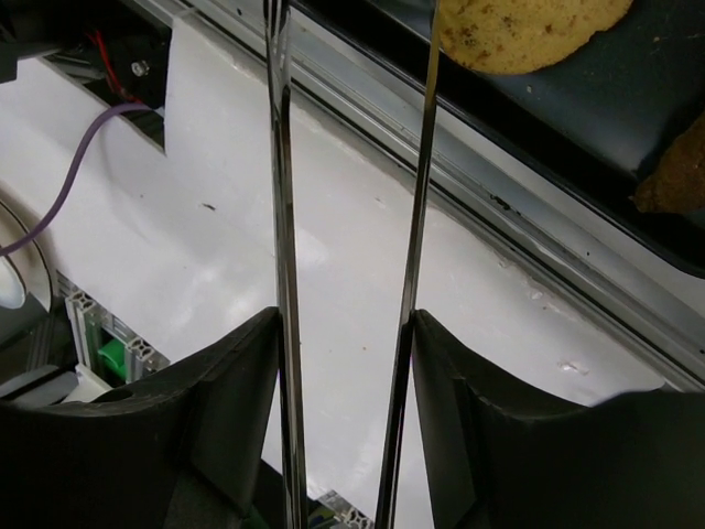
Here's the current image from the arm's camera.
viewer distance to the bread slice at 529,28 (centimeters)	18.3
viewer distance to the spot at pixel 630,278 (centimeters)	26.8
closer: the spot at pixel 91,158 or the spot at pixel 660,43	spot at pixel 660,43
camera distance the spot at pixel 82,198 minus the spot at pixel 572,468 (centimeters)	46.5
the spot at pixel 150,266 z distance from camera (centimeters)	52.1
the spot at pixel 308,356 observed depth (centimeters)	46.3
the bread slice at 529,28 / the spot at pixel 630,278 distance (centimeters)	16.9
